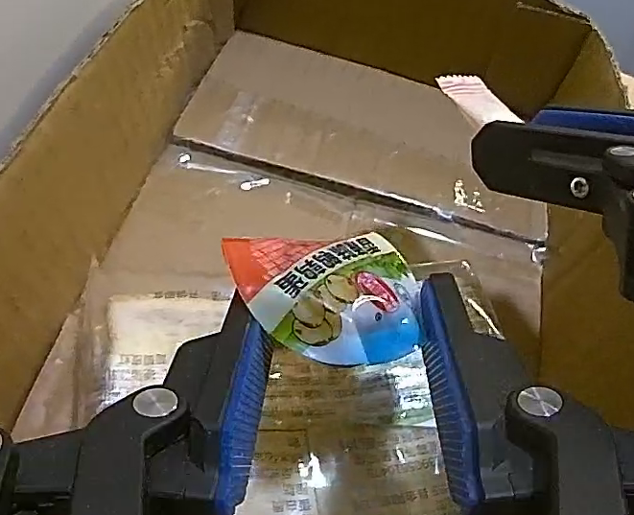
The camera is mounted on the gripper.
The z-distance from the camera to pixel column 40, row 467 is 2.9 in.
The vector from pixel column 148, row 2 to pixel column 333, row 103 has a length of 3.7 in.
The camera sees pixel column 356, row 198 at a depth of 8.6 in.
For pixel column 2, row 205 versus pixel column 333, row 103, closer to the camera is pixel column 2, row 205.
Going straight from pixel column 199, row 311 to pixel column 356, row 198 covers 3.6 in.
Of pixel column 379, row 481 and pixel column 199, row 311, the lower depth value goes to pixel column 379, row 481.
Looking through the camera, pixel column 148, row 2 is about 7.1 in away.
